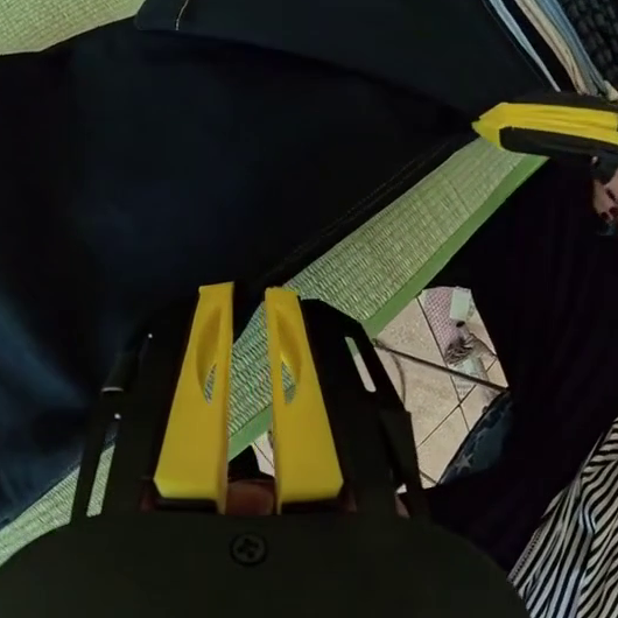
* **further back: the surface at (336, 294) or the surface at (210, 148):** the surface at (336, 294)
* **further back: the surface at (455, 240) or the surface at (269, 204):** the surface at (455, 240)
* **the surface at (153, 225) observed depth:** 21.5 cm
* **line length the surface at (336, 294) to the surface at (455, 240):** 16.4 cm
* **the surface at (181, 113) camera distance:** 21.7 cm
* **Euclidean the surface at (153, 225)–the surface at (47, 96):** 15.3 cm
* **depth at the surface at (47, 96):** 17.4 cm
